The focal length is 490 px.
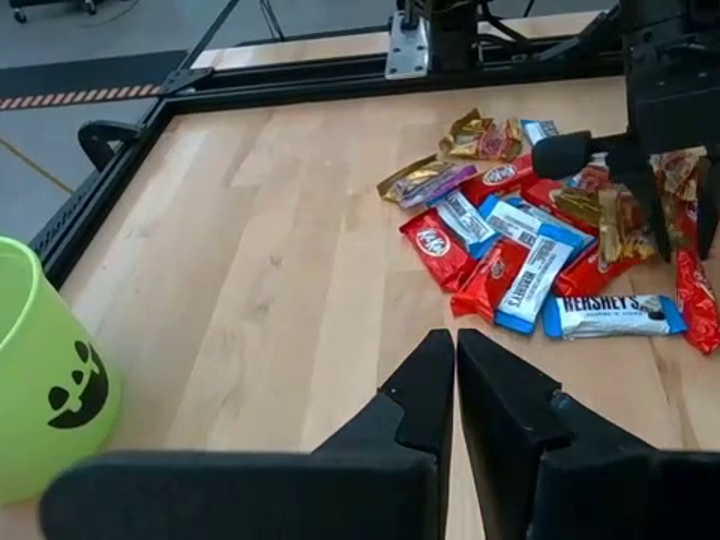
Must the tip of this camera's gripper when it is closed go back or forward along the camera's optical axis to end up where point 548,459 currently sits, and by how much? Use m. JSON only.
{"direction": "back", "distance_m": 0.053}

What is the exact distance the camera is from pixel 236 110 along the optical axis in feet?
2.067

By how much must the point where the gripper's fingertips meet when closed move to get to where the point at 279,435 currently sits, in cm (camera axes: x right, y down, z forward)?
(-7.3, 8.9, 21.7)

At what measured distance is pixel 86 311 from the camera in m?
0.441

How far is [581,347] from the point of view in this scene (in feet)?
1.049

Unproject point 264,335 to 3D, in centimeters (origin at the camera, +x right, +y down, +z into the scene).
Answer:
(-7.2, 5.0, 38.5)

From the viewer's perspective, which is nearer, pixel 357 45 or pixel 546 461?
pixel 546 461

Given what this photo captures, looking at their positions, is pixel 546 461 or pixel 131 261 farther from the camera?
pixel 131 261

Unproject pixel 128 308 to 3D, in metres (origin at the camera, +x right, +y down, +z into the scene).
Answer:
(-0.196, 0.033, 0.434)

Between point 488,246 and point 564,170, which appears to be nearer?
point 564,170

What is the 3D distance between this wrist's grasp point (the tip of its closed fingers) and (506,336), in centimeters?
24.6

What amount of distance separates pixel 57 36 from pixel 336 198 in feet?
12.912

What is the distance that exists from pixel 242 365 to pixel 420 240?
0.170m

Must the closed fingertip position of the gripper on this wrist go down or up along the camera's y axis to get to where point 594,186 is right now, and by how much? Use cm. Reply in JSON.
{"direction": "up", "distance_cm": 9.0}

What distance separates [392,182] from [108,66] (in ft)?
10.357

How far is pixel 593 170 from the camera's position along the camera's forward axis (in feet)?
1.312

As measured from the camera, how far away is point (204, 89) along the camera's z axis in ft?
2.141

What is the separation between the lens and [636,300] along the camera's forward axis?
31.8cm

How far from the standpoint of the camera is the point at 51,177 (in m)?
2.211

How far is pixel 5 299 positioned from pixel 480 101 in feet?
1.554

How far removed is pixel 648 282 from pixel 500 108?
27.2 cm

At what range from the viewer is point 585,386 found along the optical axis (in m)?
0.300

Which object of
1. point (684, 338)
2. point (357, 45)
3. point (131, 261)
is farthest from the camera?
point (357, 45)

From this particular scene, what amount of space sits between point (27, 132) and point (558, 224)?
9.730 ft

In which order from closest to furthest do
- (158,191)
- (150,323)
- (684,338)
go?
(684,338), (150,323), (158,191)

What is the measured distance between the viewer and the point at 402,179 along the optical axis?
1.512ft

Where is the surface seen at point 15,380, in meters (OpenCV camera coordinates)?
(-0.183, 0.059, 0.277)
